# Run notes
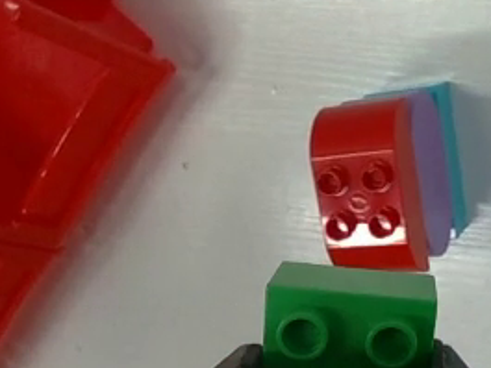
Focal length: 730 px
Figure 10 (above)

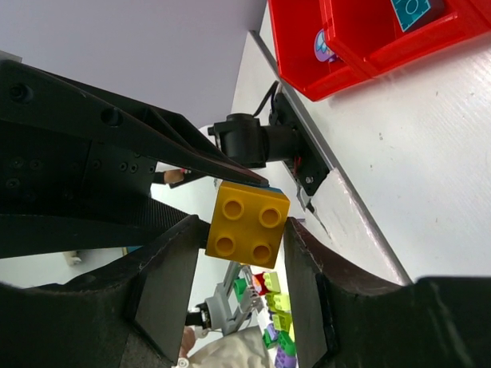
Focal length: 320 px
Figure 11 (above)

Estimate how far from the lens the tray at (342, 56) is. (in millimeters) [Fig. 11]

approximately 322 mm

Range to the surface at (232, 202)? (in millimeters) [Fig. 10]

approximately 364 mm

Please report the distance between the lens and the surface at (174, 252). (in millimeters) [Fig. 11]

approximately 105 mm

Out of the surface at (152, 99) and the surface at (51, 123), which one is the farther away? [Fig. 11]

the surface at (152, 99)

